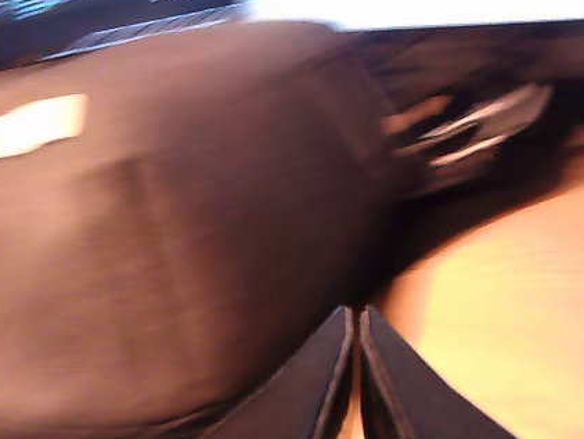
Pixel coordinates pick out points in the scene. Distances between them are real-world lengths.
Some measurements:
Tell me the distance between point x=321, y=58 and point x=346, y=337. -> 37.5 cm.
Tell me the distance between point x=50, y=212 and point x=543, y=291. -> 31.7 cm.
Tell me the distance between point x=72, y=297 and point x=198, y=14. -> 48.3 cm.
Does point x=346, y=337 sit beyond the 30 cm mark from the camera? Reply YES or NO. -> NO.
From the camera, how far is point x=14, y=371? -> 34.4 cm.
